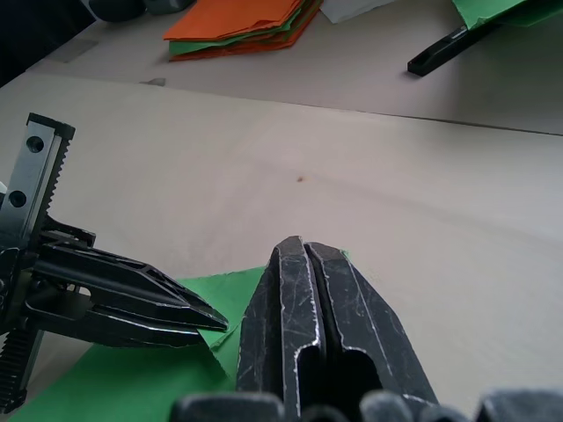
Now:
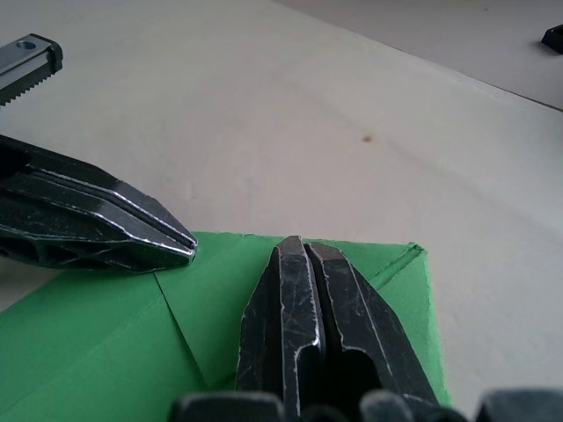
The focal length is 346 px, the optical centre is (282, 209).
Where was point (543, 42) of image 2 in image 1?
[409, 71]
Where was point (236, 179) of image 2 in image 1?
[218, 236]
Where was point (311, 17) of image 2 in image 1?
[245, 98]
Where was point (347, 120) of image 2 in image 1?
[286, 169]
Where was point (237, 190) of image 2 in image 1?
[220, 243]
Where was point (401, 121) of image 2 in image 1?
[323, 159]
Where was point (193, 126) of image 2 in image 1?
[178, 206]
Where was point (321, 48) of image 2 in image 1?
[256, 121]
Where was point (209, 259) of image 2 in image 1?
[212, 296]
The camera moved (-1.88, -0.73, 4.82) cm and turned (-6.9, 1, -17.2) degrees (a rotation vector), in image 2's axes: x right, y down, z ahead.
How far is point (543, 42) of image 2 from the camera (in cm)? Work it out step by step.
Same point in image 1: (409, 71)
Lens distortion: small
With the camera's turn undone = (409, 71) rotated by (6.9, -1, 17.2) degrees = (451, 68)
Shift in x = 451 - 543 = -92 px
Pixels from centre = 451 - 282 = 169 px
Depth = (focal length × move right - pixels from centre × move ahead) / shift = (346 × (-1.88) - 169 × 4.82) / (-92) = (-650.48 - 814.58) / (-92) = -1465.06 / (-92) = 15.9 cm
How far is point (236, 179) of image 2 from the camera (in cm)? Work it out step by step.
Same point in image 1: (218, 236)
Lens distortion: small
With the camera's turn undone = (218, 236) rotated by (6.9, -1, 17.2) degrees = (213, 174)
Shift in x = 213 - 236 = -23 px
Pixels from centre = 213 - 282 = -69 px
Depth = (focal length × move right - pixels from centre × move ahead) / shift = (346 × (-1.88) - (-69) × 4.82) / (-23) = (-650.48 - (-332.58)) / (-23) = -317.9 / (-23) = 13.8 cm
